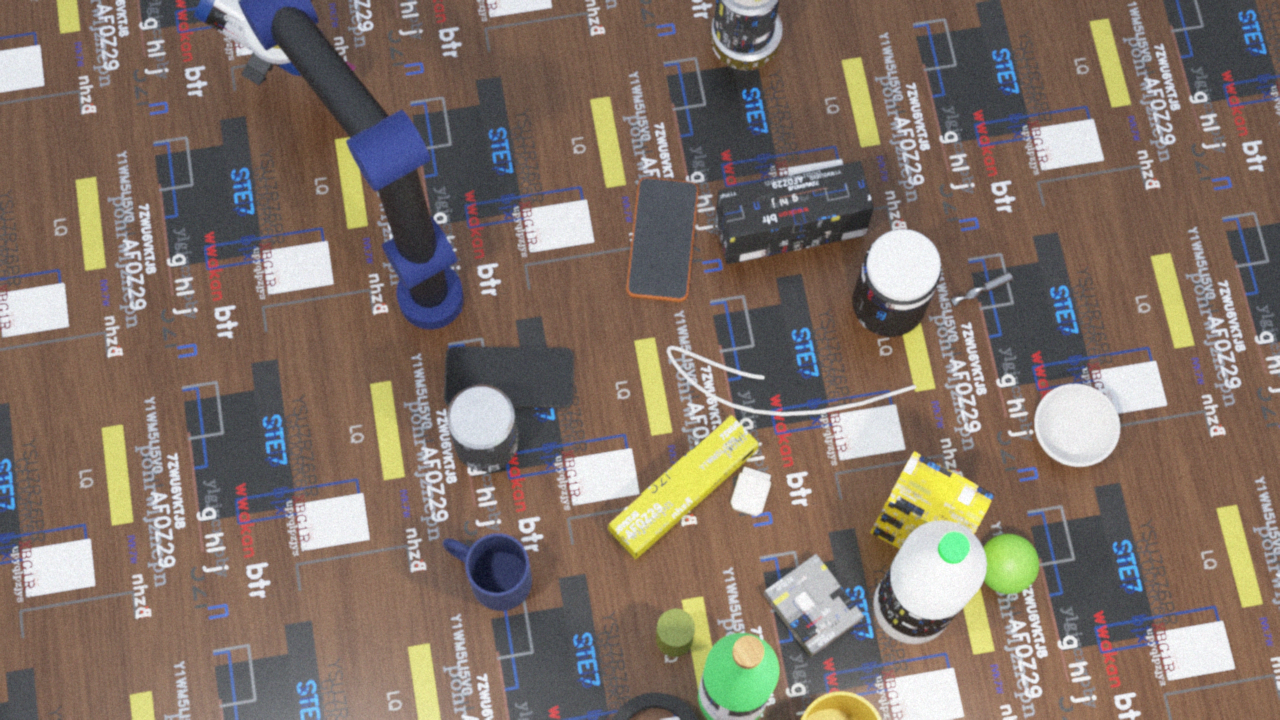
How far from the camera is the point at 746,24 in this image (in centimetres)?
247.5

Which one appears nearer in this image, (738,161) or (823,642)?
(823,642)

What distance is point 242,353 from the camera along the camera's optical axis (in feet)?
8.113

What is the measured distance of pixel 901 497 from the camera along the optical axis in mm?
2266

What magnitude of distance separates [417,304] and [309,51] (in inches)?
15.59

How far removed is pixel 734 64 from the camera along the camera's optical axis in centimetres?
257.2

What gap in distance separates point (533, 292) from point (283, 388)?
0.310 metres

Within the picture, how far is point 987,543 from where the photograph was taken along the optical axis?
2.375 meters

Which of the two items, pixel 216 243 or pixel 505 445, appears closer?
pixel 505 445

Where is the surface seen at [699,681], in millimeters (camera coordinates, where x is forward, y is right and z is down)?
(2366, 66, 357)

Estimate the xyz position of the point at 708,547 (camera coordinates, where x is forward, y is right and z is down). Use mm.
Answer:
(2411, 78, 212)

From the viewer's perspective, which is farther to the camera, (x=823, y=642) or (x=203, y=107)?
(x=203, y=107)

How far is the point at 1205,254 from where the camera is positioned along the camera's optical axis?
2.522m

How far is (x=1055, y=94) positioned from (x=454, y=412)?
83.8 centimetres

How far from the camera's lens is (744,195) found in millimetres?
2441

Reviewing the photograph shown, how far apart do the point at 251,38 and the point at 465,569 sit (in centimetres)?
63.6

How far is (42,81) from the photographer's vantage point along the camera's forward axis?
2.571 meters
